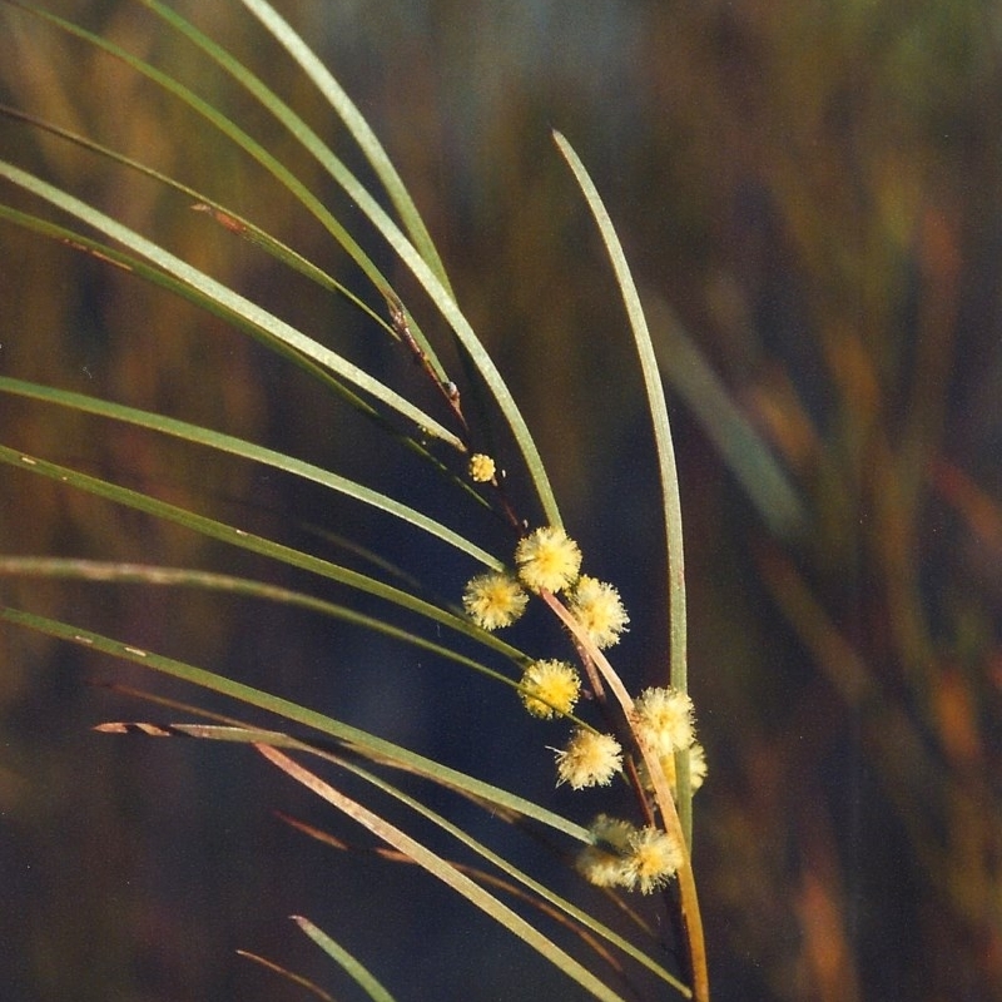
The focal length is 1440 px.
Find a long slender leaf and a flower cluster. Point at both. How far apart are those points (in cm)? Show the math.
Long slender leaf: pixel (664, 452), depth ≈ 15.3 cm
Flower cluster: pixel (564, 690), depth ≈ 15.6 cm
Difference across the image ≈ 2.8 cm
Depth difference = 15.6 − 15.3 = 0.3 cm
Distance = √(difference across the image² + depth difference²) = √(2.8² + 0.3²) = 2.8 cm
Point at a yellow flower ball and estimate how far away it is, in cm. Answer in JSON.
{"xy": [547, 559], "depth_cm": 15.2}
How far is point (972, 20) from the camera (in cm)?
19.9
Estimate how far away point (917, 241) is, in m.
0.205
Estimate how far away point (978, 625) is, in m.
0.208
